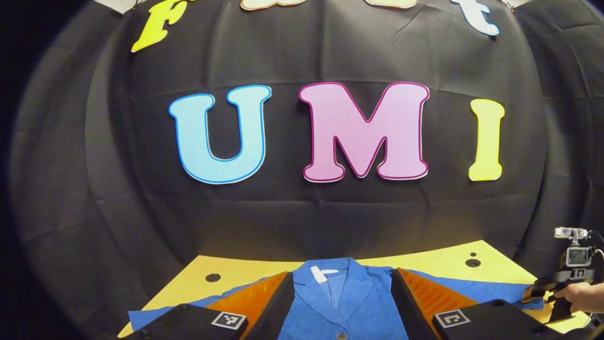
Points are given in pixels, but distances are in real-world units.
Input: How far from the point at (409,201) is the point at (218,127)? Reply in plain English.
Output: Approximately 62.9 cm.
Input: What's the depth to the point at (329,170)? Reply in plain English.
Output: I'd say 60.3 cm.
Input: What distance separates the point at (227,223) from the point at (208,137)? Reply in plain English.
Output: Just about 31.5 cm.
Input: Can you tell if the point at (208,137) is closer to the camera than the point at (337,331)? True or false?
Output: False
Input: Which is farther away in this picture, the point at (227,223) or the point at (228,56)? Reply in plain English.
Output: The point at (227,223), by depth.
